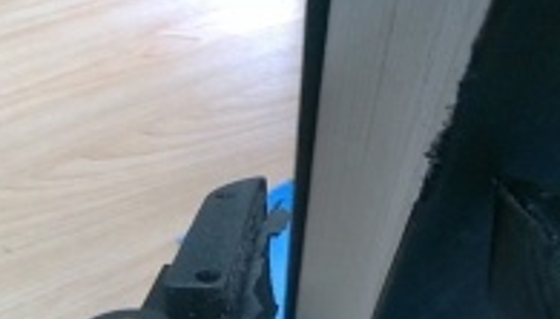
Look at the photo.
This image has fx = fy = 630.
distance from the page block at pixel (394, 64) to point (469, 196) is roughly 1.3 in
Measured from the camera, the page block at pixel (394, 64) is 4.6 in away.
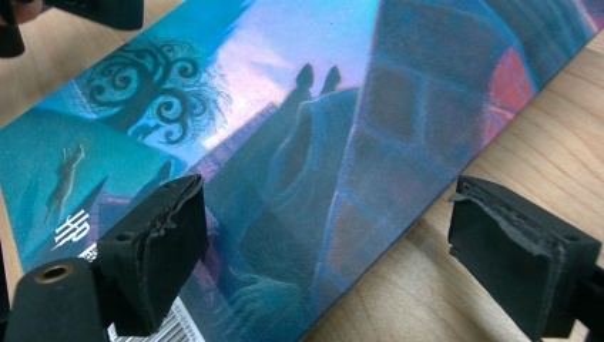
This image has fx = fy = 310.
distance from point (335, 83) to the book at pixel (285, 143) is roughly 1.1 in
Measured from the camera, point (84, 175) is 4.6 in away.
